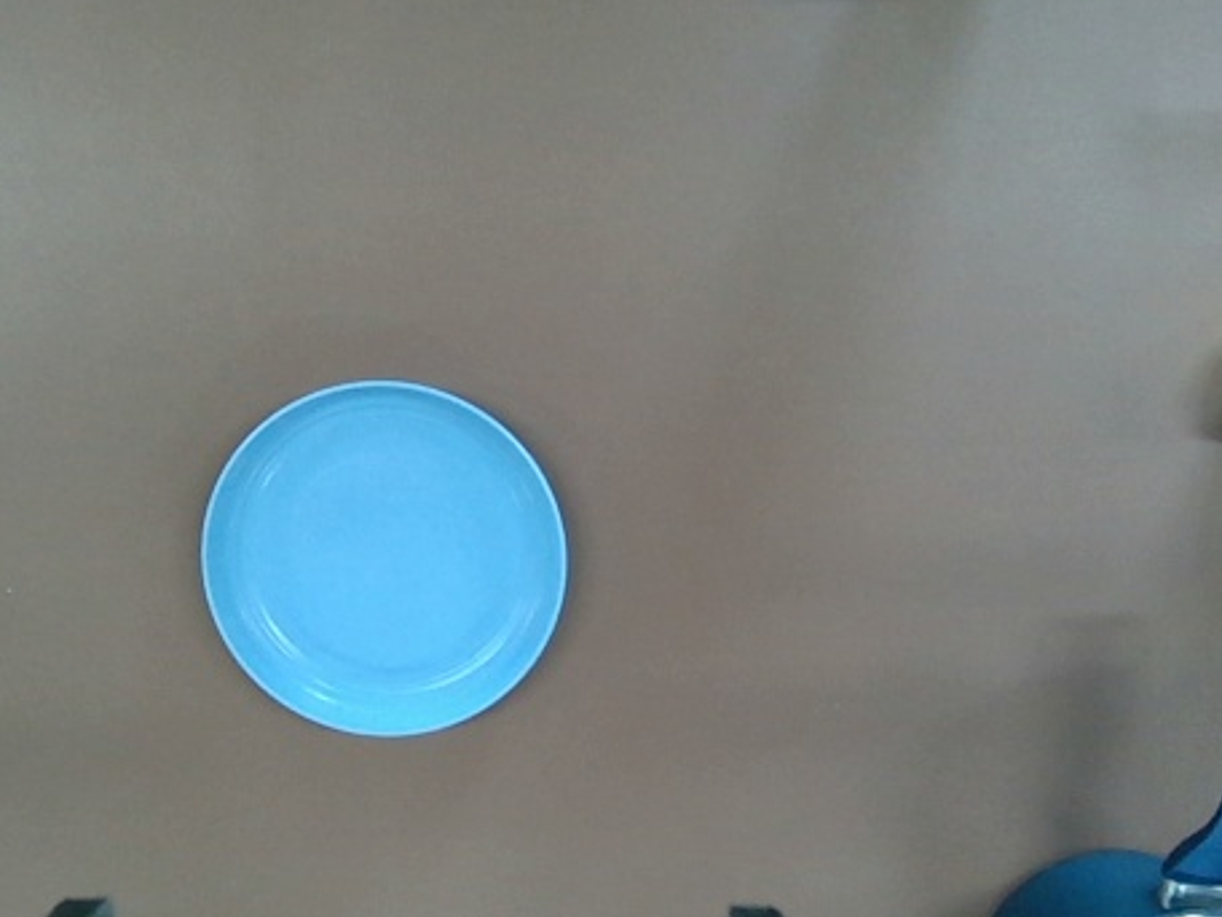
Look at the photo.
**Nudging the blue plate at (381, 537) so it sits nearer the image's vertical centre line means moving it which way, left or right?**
right

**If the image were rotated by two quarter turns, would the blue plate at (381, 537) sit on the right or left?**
right

